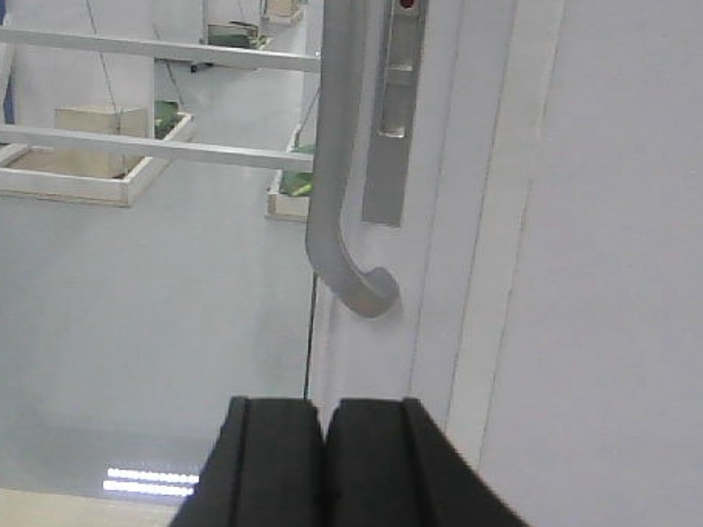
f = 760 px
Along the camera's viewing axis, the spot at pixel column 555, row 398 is 23 inches out.
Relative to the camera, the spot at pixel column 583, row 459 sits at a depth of 24 inches.
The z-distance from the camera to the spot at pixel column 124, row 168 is 20 inches.
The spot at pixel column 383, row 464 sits 4 inches from the camera.
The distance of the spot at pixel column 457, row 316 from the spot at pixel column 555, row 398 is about 4 inches.
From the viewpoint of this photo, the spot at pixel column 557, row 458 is 24 inches away.
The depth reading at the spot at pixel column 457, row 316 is 22 inches.
